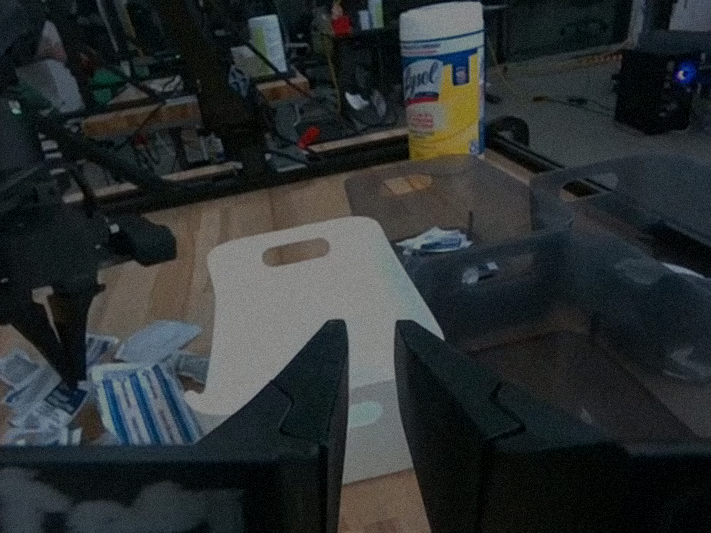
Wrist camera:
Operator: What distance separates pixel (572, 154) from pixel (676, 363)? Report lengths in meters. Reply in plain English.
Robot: approx 3.020 m
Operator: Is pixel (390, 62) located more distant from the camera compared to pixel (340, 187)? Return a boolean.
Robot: true
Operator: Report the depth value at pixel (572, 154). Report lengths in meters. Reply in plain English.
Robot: It's about 2.994 m away.
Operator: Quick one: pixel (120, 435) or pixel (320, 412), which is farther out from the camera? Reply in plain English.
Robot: Pixel (120, 435) is farther.
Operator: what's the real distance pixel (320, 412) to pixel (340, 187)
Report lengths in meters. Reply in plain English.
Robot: ~0.654 m
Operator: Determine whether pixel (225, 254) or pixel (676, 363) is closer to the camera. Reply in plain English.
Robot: Looks like pixel (676, 363).
